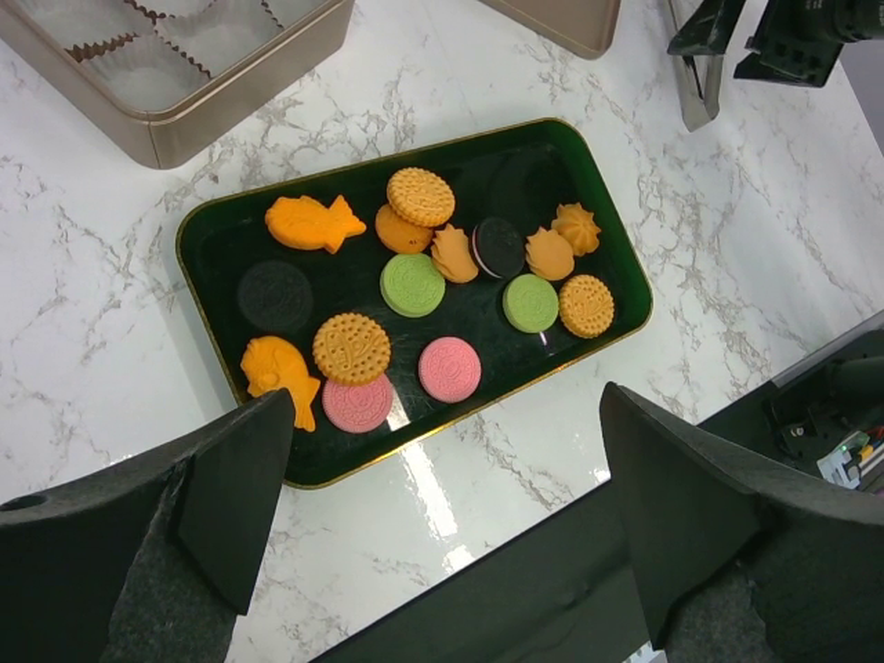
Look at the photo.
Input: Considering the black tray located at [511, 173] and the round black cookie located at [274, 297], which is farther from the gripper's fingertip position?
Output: the black tray
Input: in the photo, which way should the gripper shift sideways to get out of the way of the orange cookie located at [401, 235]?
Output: right
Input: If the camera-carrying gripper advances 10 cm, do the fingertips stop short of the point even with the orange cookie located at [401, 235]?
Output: yes
